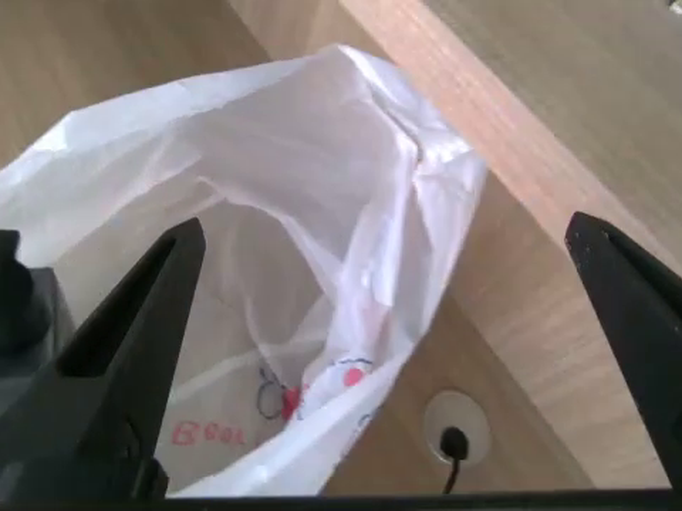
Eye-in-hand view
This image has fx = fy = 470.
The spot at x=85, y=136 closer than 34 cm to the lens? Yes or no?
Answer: yes
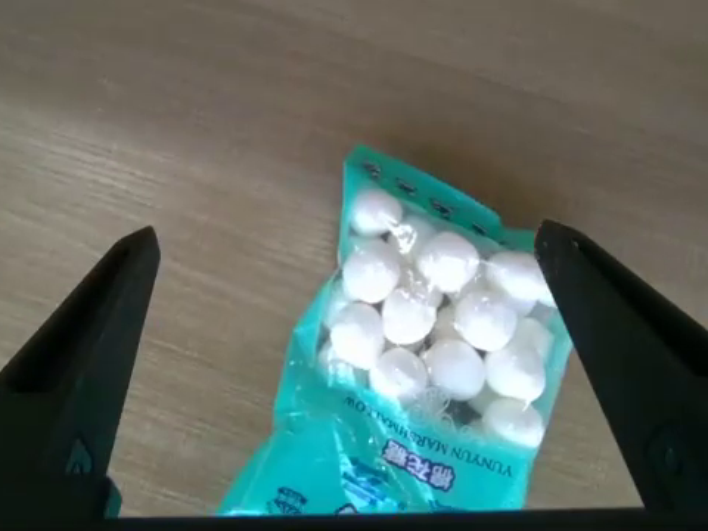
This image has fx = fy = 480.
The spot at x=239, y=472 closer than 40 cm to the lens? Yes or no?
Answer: yes
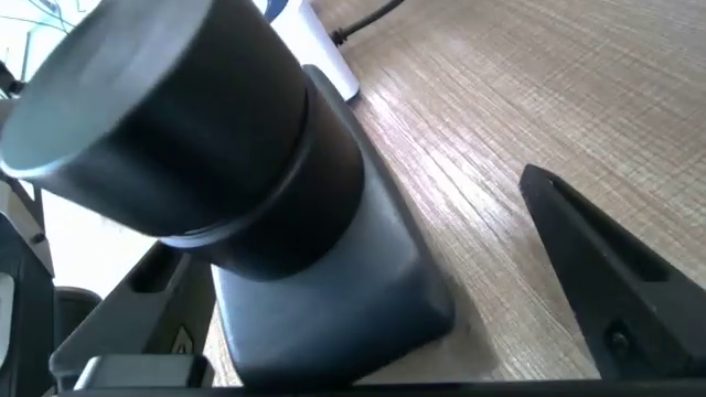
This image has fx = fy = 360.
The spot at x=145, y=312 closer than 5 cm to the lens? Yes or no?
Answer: no
